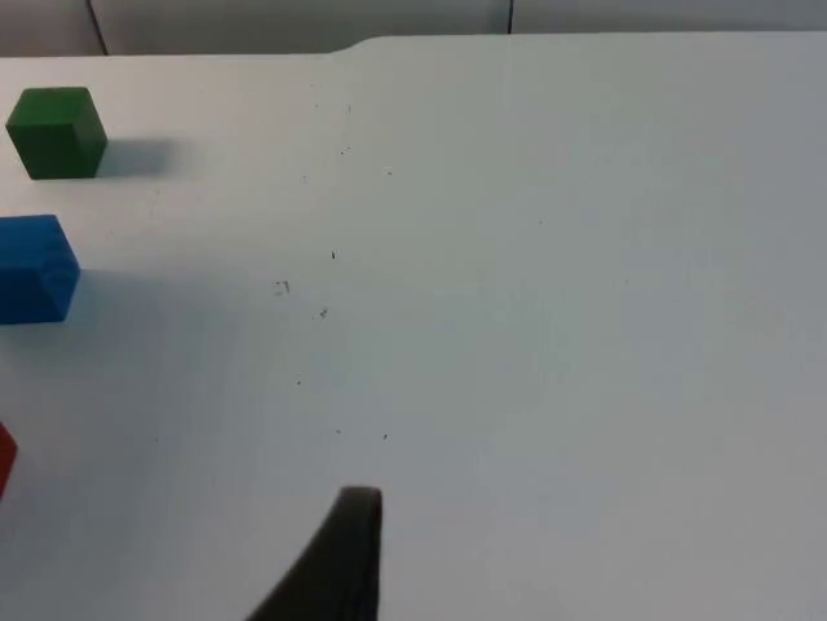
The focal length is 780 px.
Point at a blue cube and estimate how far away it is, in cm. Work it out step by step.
Pixel: (39, 264)
Opposite edges: (40, 216), (40, 321)
Size in pixels = 321 − 216 = 105 px
Physical size ≈ 6.7 cm
Distance from the camera = focal length × physical size ÷ size in pixels = 780 × 6.7 ÷ 105 = 49.8 cm
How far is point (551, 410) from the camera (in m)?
0.47
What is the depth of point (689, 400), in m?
0.47
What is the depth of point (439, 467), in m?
0.44
